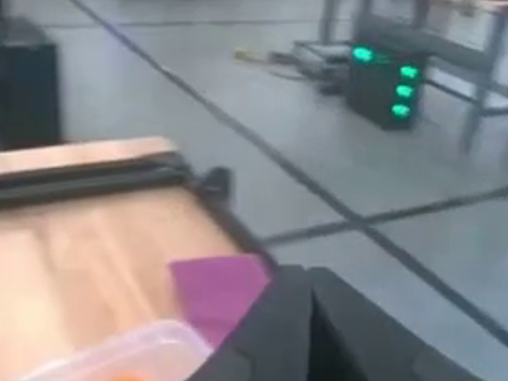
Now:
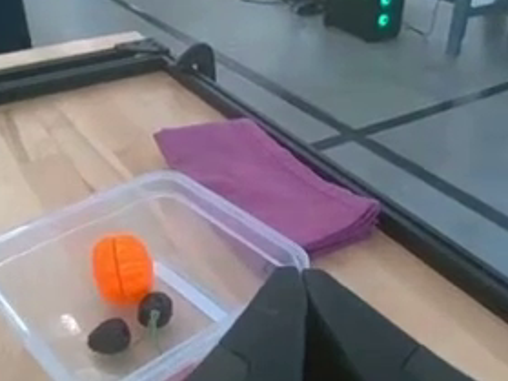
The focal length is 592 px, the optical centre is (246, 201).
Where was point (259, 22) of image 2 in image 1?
[282, 97]
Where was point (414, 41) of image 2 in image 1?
[428, 132]
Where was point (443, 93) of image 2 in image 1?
[452, 189]
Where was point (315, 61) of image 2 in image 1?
[332, 142]
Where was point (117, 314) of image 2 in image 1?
out of view
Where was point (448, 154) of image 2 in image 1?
[449, 252]
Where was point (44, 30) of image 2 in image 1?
[77, 80]
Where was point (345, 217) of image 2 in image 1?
hidden
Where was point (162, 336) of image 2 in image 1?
out of view
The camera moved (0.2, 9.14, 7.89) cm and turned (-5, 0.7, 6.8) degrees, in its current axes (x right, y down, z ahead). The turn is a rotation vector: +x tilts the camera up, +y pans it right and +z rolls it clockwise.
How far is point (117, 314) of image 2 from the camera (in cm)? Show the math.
Match in image 1: out of view, so can't triangulate
Depth ~ 42.2 cm
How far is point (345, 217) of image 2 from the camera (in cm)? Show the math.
Match in image 1: hidden, so can't triangulate
Depth ~ 49.5 cm
